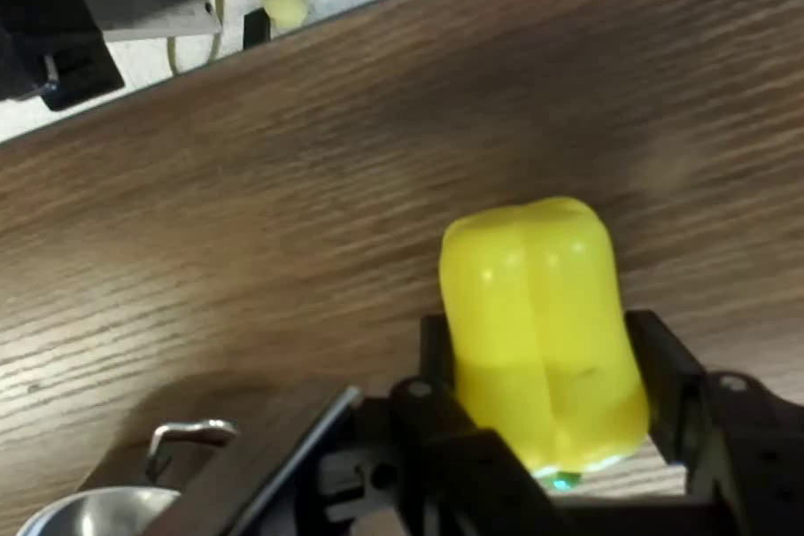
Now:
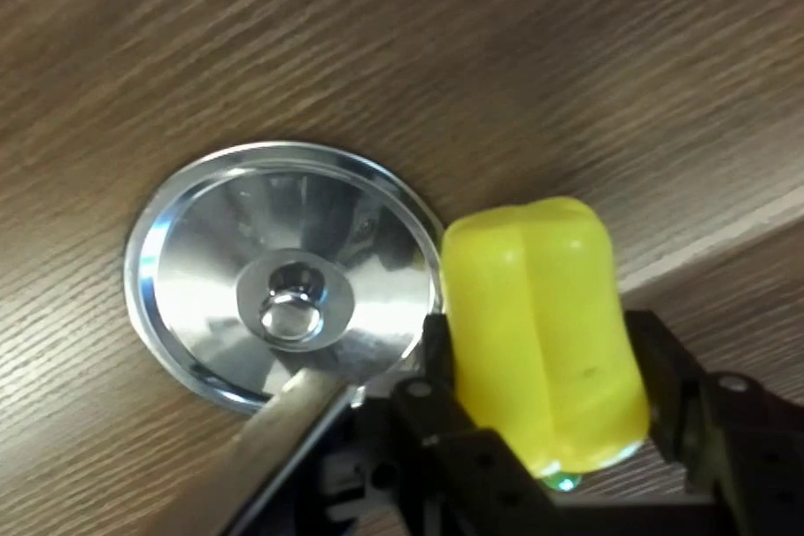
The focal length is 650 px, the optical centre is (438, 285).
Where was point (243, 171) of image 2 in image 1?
out of view
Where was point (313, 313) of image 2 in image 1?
out of view
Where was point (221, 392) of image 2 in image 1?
out of view
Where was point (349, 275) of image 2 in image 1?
out of view
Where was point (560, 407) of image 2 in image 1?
moved
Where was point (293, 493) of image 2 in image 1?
on the gripper
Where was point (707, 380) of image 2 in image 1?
on the gripper
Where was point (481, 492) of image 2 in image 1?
on the gripper
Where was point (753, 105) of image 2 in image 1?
out of view
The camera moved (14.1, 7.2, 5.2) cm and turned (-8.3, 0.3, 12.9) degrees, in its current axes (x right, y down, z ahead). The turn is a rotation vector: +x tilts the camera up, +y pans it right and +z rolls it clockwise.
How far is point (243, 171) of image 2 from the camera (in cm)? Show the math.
In image 1: out of view, so can't triangulate
Depth by eye: about 17.9 cm
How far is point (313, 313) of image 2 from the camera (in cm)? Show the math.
In image 1: out of view, so can't triangulate
Depth by eye: about 20.1 cm
